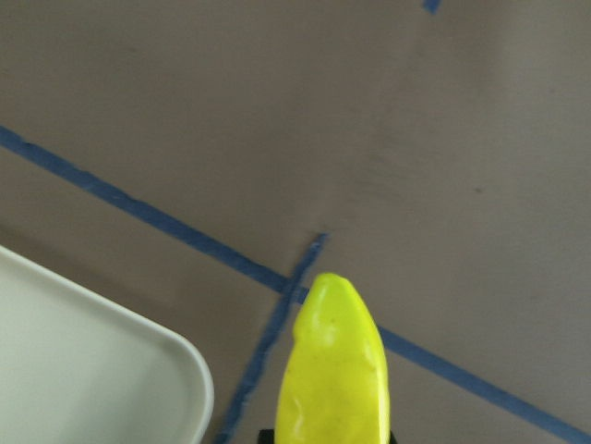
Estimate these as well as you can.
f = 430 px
depth reading for the surface at [392, 307] ... 25.5 cm.
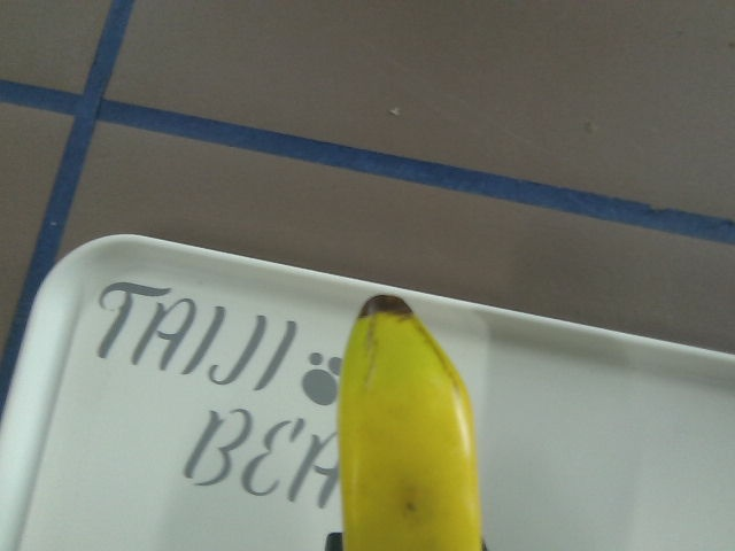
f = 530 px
depth reading for the surface at [546, 113] ... 21.9 cm.
